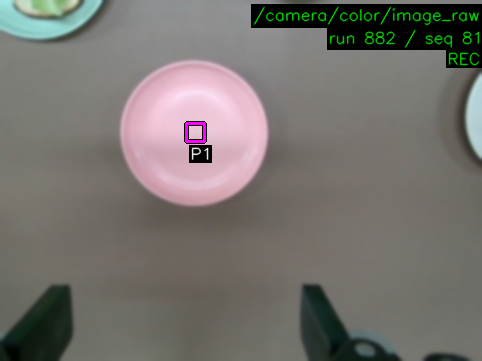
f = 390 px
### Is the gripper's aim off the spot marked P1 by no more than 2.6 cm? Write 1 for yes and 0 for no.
0

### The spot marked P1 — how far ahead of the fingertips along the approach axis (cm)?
39 cm or so.

